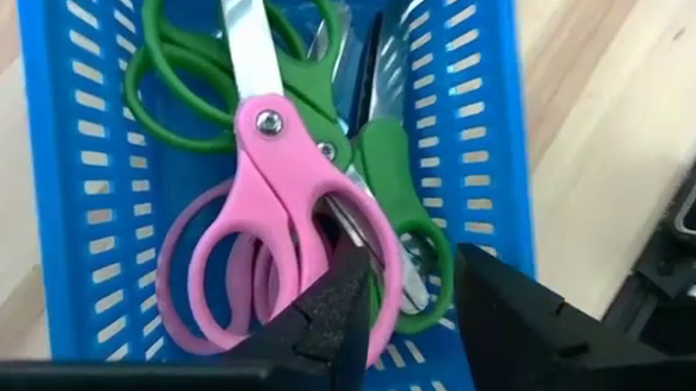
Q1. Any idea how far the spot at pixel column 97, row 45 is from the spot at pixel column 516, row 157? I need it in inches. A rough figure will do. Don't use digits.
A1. Four inches

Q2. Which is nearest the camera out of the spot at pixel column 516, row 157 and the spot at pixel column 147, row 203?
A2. The spot at pixel column 516, row 157

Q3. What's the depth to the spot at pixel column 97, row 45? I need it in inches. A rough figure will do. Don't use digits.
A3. Five inches

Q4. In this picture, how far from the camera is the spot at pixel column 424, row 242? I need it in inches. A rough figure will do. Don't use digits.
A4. Six inches

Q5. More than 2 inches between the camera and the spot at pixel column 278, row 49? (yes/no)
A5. Yes

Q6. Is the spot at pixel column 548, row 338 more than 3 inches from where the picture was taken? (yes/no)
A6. No

